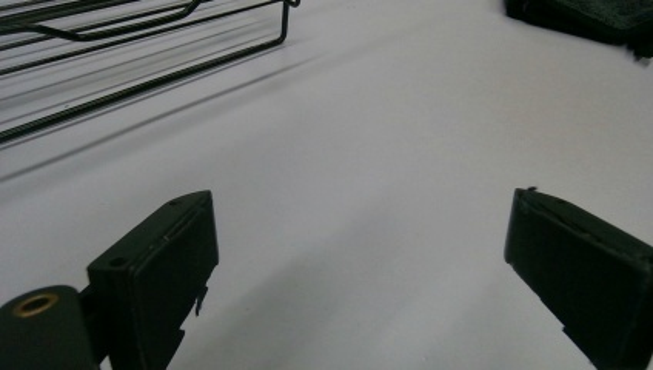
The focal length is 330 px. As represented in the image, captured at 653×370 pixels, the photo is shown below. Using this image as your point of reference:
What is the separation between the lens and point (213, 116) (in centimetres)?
18.7

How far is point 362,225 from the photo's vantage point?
0.16 meters

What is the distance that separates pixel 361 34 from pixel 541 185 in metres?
0.17

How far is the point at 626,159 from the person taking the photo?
8.15 inches

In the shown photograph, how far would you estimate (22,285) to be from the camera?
124mm

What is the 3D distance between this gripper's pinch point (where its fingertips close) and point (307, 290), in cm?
4.7

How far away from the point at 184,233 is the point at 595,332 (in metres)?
0.09

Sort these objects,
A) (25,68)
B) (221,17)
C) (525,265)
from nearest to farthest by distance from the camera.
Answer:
1. (525,265)
2. (25,68)
3. (221,17)

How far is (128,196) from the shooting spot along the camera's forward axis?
0.15 metres

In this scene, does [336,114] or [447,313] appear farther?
[336,114]

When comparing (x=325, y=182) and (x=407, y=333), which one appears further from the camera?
(x=325, y=182)

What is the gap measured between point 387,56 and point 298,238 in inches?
6.40

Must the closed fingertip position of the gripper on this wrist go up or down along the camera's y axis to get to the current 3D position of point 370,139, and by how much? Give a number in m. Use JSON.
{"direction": "up", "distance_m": 0.032}

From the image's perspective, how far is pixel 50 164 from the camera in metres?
0.16

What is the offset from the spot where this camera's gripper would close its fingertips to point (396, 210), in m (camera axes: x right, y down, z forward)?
(0.024, 0.006, 0.051)

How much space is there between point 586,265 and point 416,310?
0.262 ft

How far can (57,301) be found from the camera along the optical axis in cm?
6.1

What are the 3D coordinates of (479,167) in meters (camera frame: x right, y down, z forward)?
(0.087, -0.010, 0.188)

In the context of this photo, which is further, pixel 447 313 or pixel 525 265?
pixel 447 313

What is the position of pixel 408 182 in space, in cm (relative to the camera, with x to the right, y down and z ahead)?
(4.4, -0.1, 17.5)

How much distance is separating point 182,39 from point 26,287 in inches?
6.84

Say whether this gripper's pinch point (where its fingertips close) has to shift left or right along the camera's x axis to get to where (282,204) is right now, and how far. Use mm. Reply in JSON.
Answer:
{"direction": "left", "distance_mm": 31}

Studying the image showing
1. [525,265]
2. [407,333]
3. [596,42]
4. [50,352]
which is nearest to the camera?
[50,352]

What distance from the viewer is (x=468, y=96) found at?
0.23 m

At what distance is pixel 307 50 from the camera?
0.777ft

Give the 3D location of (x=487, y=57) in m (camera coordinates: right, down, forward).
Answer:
(0.127, -0.099, 0.260)

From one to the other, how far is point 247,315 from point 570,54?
323mm
